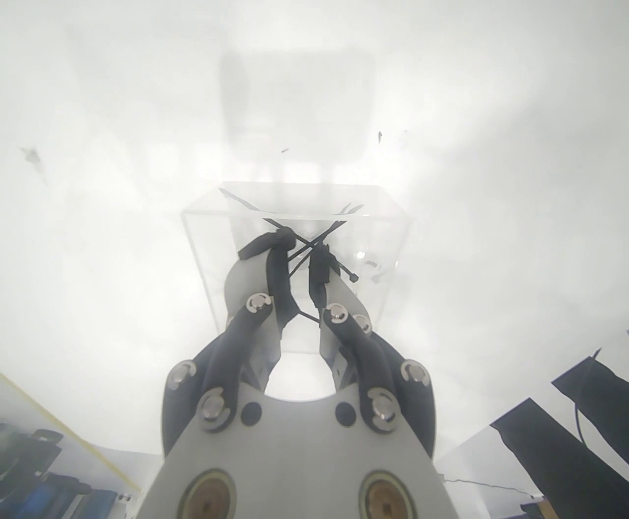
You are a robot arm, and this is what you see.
Input: If I drew a straight line from the surface at (270, 227) to the surface at (109, 200), how long would it be in cm?
Output: Just about 10.2 cm.
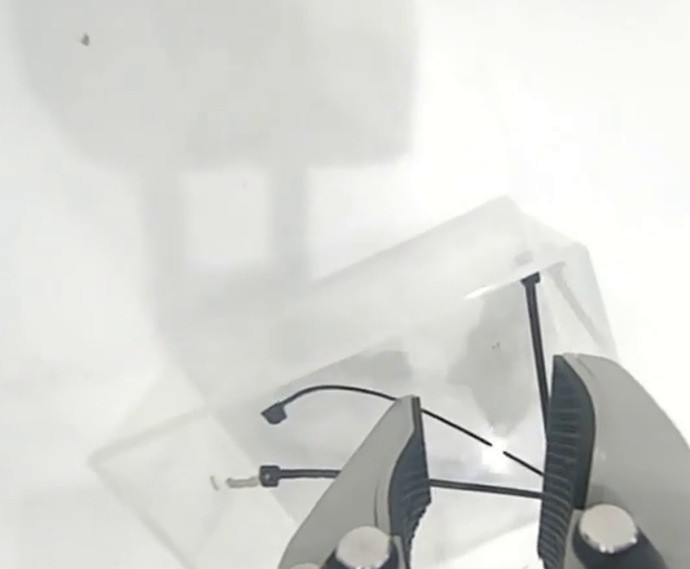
Input: If I drew a straight line from the surface at (483, 47) to the surface at (67, 466), how long would it be in cm?
Output: Just about 13.8 cm.
